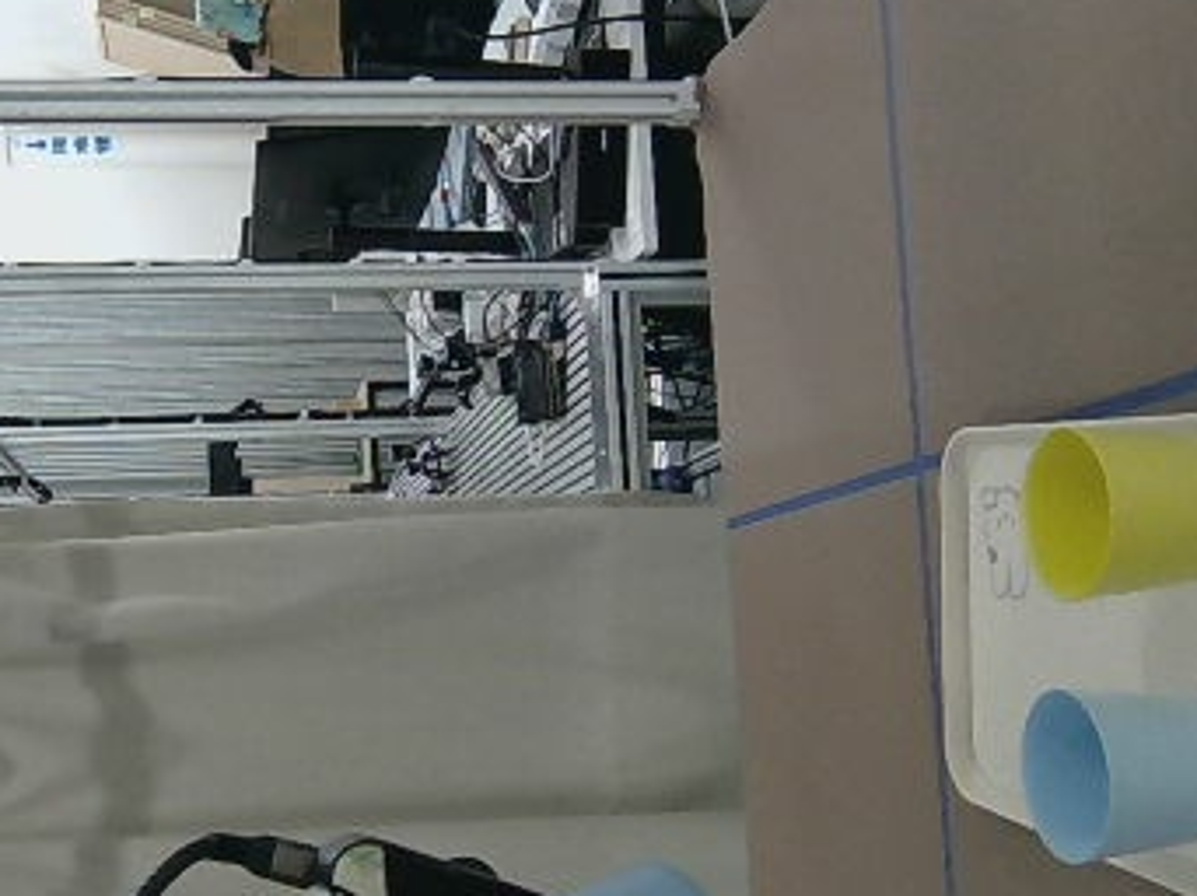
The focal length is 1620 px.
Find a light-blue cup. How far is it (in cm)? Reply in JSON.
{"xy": [1125, 771], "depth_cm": 66.8}
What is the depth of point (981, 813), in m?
0.966
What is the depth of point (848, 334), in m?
1.141
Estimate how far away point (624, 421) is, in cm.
204.1
